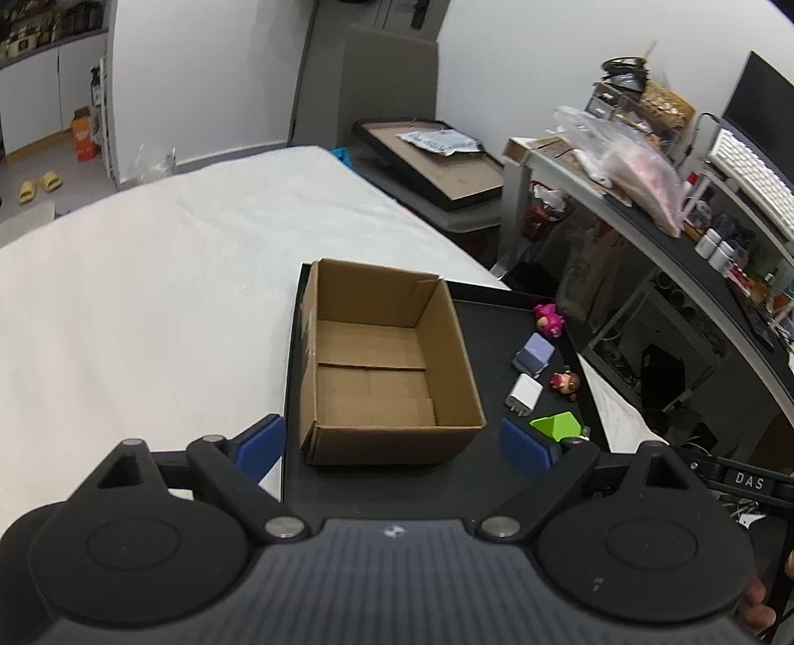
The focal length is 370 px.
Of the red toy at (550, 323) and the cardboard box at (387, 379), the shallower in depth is the cardboard box.
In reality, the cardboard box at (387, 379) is 15.5 centimetres wide.
